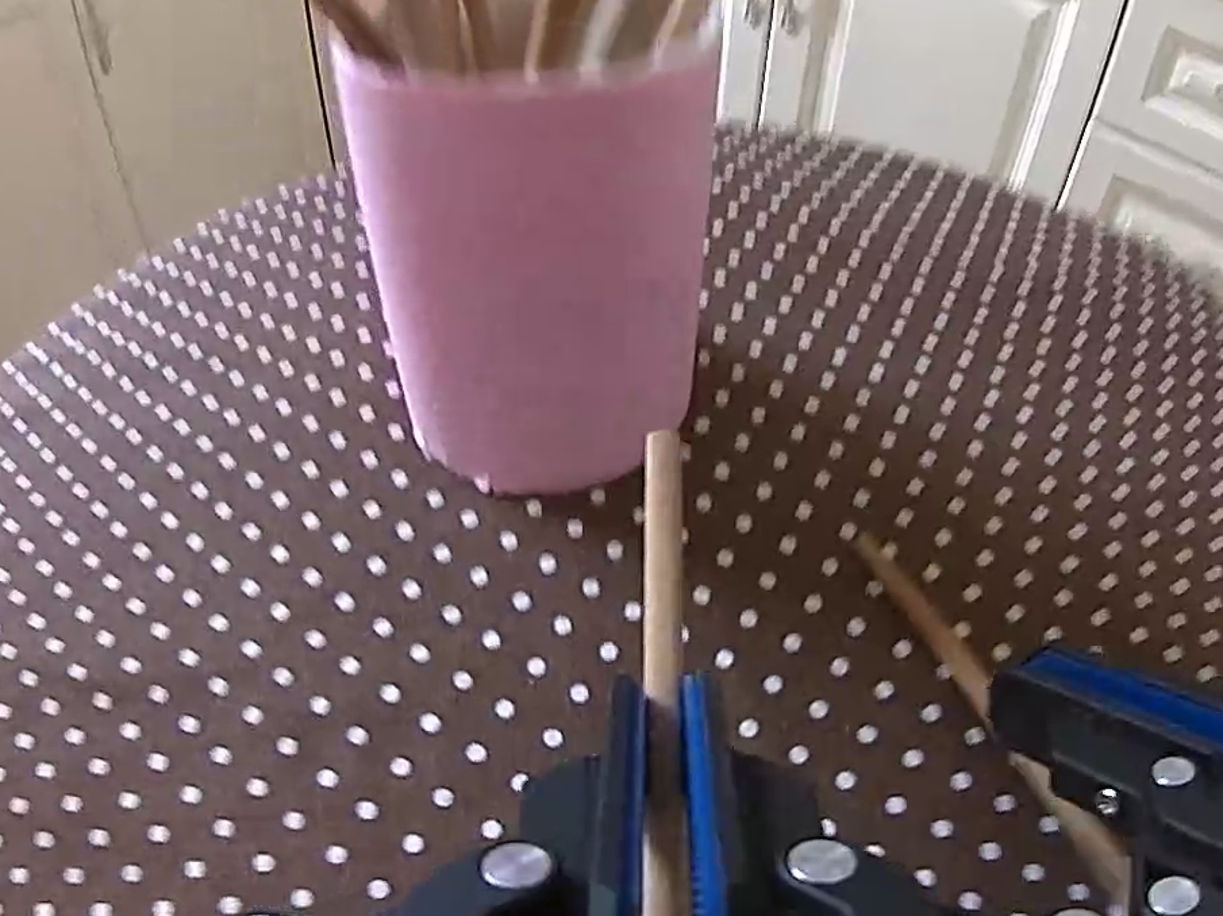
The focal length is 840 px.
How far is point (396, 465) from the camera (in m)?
0.216
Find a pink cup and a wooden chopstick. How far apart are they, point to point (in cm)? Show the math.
Pink cup: pixel (538, 218), depth ≈ 14.8 cm
Wooden chopstick: pixel (966, 674), depth ≈ 17.9 cm
Offset in the image plane ≈ 13.1 cm
Depth offset = 17.9 - 14.8 = 3.1 cm
Total distance = sqrt(offset in the image plane^2 + depth offset^2) = sqrt(13.1^2 + 3.1^2) = 13.5 cm
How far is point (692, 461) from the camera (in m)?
0.220
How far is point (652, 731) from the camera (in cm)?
12.3
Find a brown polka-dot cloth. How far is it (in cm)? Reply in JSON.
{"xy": [170, 650], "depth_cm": 17.6}
